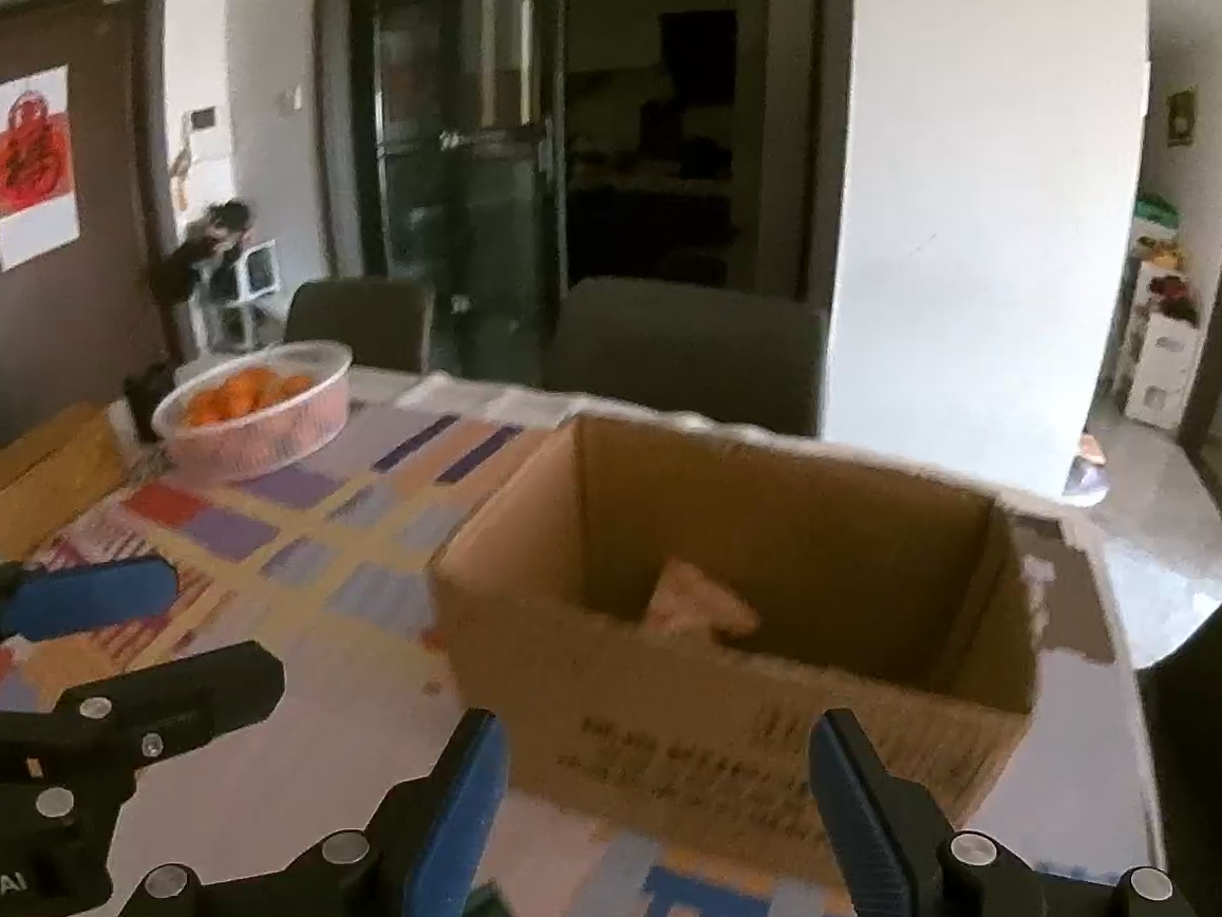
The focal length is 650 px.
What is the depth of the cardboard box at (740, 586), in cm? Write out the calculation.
True size ≈ 19.8 cm
Edges: (691, 847), (768, 446)
Size in pixels = √((768 - 691)² + (847 - 446)²) = 408 px
Depth = focal length · true size / size in pixels = 650 · 19.8 / 408 = 31.5 cm
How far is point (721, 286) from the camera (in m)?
1.615
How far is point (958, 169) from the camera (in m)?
1.006
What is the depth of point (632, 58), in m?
1.334
